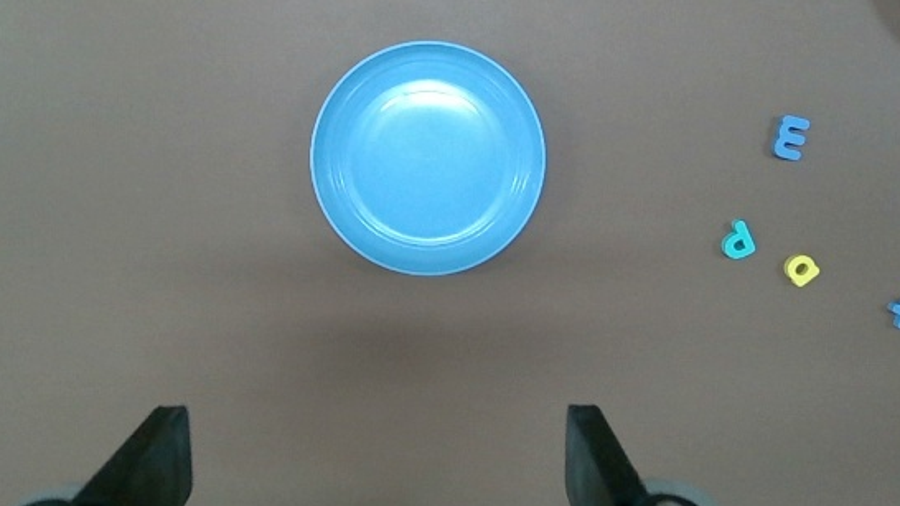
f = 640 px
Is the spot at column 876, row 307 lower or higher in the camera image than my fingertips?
In the camera image, the spot at column 876, row 307 appears higher than the fingertips.
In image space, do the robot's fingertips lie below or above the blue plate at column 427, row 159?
The robot's fingertips appear below the blue plate at column 427, row 159 in the 2D image.
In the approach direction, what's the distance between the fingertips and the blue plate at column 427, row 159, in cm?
The blue plate at column 427, row 159: 39.5 cm.
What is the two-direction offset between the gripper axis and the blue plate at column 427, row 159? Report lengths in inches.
Shift 0.6 in to the right and 1.8 in up.
